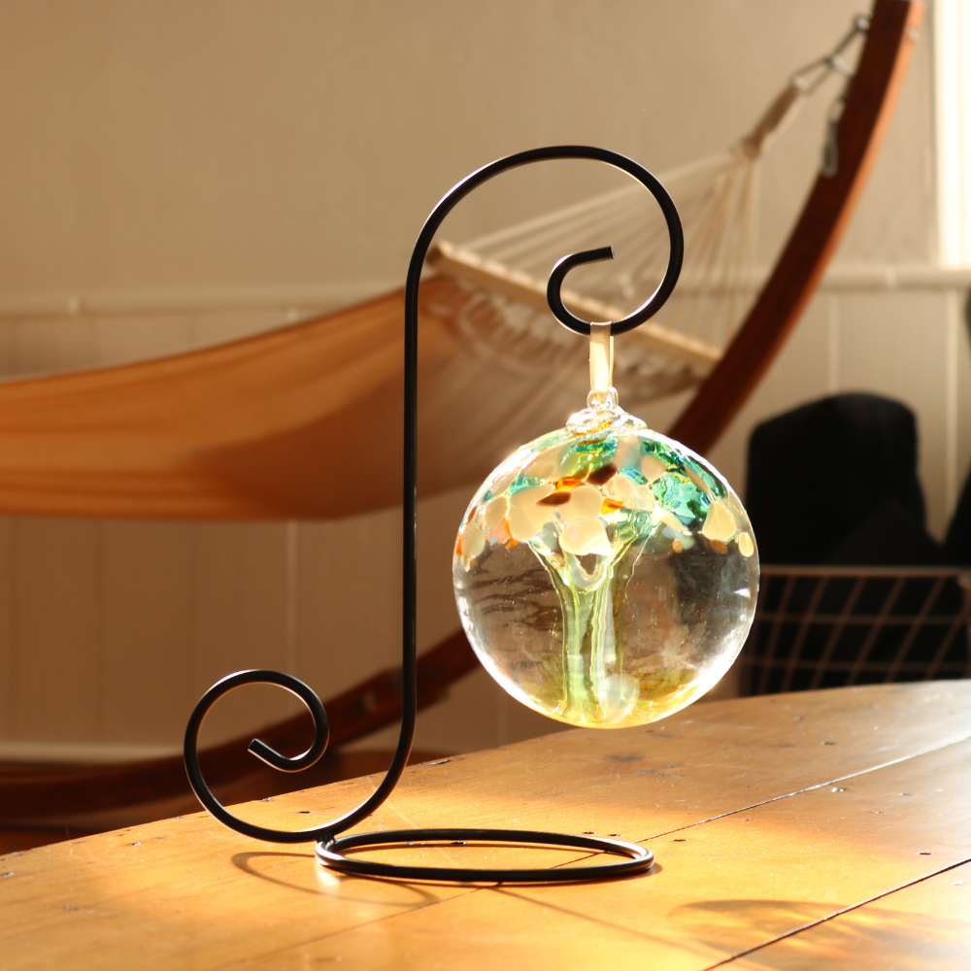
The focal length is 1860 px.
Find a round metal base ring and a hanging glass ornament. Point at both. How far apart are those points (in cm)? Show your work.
Round metal base ring: at (488, 876), depth ≈ 83.8 cm
Hanging glass ornament: at (605, 569), depth ≈ 81.2 cm
Difference in the image plane ≈ 14.8 cm
Depth difference = 83.8 − 81.2 = 2.6 cm
Distance = √(difference in the image plane² + depth difference²) = √(14.8² + 2.6²) = 15.0 cm
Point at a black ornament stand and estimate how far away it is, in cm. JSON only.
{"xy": [314, 705], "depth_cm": 89.1}
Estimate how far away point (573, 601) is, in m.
0.815
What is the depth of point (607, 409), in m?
0.870
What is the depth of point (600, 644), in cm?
81.4
